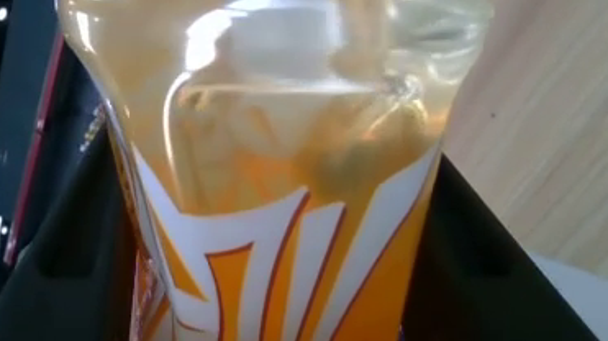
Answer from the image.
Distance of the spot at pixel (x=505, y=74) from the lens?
Roughly 32.5 centimetres from the viewpoint.
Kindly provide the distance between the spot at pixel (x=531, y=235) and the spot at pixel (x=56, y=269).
The distance is about 22.0 centimetres.
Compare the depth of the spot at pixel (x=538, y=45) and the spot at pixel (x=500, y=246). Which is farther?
The spot at pixel (x=538, y=45) is further.
